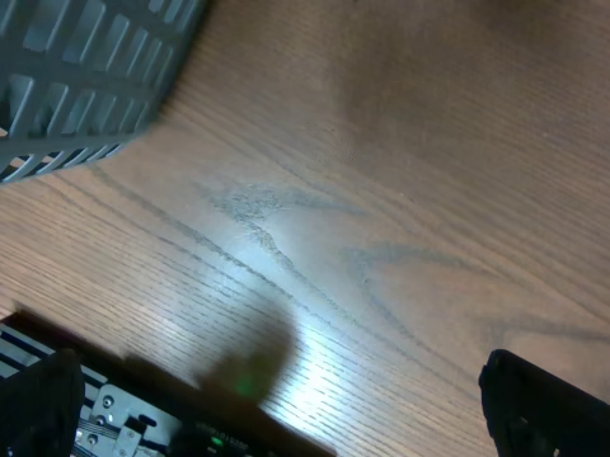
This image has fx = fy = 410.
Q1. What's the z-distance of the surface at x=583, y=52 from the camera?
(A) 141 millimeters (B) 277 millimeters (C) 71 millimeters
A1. (B) 277 millimeters

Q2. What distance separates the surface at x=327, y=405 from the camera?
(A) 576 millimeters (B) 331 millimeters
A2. (B) 331 millimeters

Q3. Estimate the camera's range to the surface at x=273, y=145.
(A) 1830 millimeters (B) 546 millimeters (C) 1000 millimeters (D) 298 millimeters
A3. (D) 298 millimeters

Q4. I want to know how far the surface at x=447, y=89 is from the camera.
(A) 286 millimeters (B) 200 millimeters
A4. (A) 286 millimeters

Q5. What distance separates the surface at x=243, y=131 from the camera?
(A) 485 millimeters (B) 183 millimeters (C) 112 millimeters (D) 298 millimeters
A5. (D) 298 millimeters

